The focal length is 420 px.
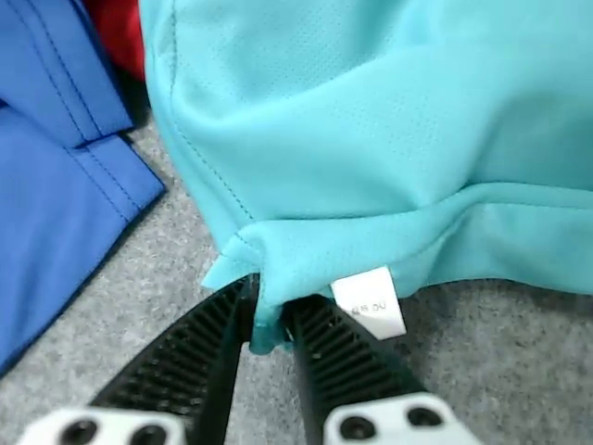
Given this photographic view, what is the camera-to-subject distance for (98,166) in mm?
155

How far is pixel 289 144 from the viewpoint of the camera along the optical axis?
0.110m

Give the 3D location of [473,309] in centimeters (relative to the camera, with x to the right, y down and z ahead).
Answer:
(5.7, 2.8, 12.9)

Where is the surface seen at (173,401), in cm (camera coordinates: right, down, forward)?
(-2.1, 3.5, 8.1)

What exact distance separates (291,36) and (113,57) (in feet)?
0.258

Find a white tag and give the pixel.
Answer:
[371,306]

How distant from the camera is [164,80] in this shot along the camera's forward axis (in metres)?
0.113

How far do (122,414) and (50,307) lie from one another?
9.7 centimetres

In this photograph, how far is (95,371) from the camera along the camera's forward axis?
14.9 cm

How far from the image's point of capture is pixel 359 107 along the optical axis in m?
0.107

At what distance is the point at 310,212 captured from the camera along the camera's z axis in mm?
119

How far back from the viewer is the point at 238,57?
0.110 metres

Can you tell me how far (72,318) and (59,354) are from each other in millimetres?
14

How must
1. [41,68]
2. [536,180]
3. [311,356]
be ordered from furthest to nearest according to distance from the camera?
1. [41,68]
2. [536,180]
3. [311,356]

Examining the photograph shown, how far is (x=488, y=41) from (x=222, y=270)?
95mm

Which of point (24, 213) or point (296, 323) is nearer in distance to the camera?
point (296, 323)

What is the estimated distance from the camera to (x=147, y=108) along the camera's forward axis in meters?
0.159

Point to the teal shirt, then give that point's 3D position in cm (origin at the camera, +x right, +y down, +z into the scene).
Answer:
(371, 139), at (2.2, -2.0, 10.8)

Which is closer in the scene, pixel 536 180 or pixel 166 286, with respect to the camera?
pixel 536 180
